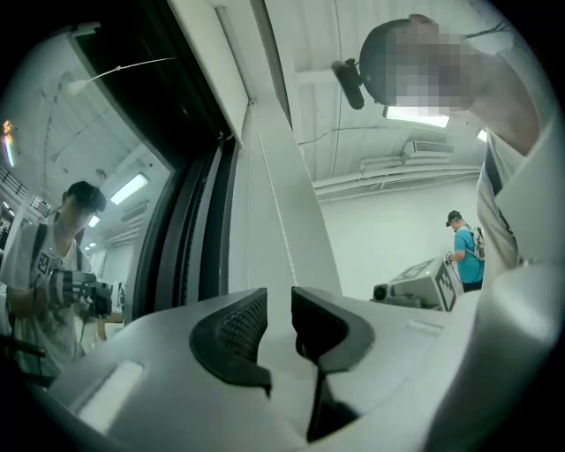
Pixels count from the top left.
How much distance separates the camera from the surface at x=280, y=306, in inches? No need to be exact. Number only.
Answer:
9
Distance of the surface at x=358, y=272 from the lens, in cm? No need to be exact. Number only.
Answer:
165
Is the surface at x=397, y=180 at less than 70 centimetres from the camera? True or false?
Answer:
False.
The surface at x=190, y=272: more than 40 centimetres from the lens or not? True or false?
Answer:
False.
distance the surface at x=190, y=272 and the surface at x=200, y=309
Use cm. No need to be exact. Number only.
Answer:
19
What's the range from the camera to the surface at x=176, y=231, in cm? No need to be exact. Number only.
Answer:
24
